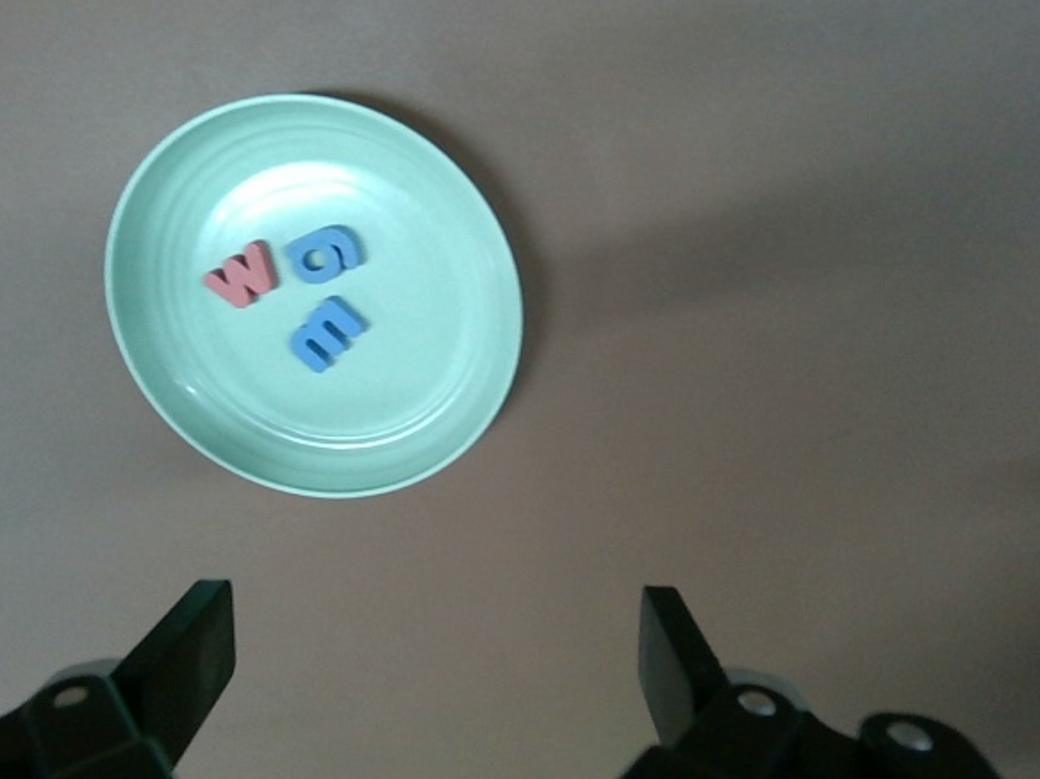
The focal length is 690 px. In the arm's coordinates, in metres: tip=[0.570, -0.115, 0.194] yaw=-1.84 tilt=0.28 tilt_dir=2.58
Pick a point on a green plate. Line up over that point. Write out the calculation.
Green plate: at (486, 307)
Going straight down, the gripper lands at: (490, 355)
Gap right in the picture: about -0.002 m
Gap up in the picture: about 0.022 m
Picture right, in the arm's axes = (cos(yaw), sin(yaw)) = (cos(-1.84), sin(-1.84)) = (-0.266, -0.964)
Picture up, in the arm's axes = (-sin(yaw), cos(yaw)) = (0.964, -0.266)
Move = gap right * picture right + gap up * picture up = -0.002 * (-0.266, -0.964) + 0.022 * (0.964, -0.266) = (0.022, -0.004) m
Target = tip + move = (0.570, -0.115) + (0.022, -0.004) = (0.592, -0.119) m
Length of the move = sqrt(0.022^2 + (-0.004)^2) = 0.022 m
Lined up already (within 0.02 m)? 0.022 >= 0.02, so no
